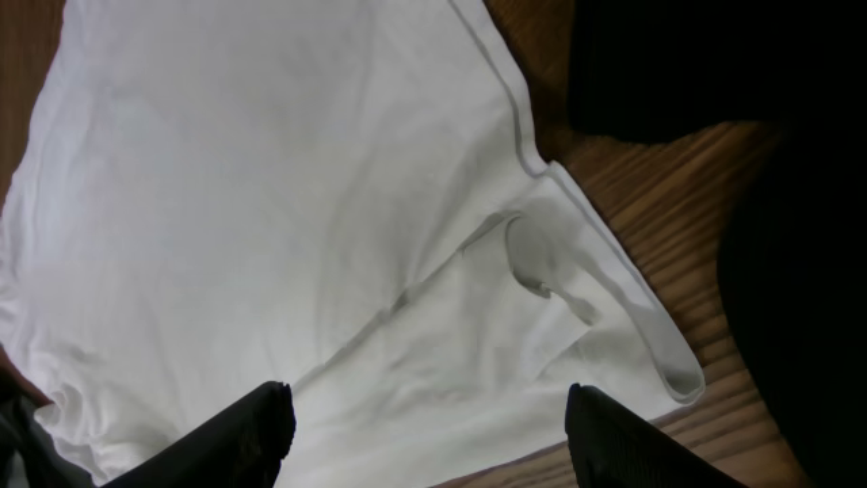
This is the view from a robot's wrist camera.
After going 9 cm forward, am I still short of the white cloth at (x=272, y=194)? Yes
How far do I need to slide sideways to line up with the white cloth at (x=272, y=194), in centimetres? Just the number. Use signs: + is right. -8.3
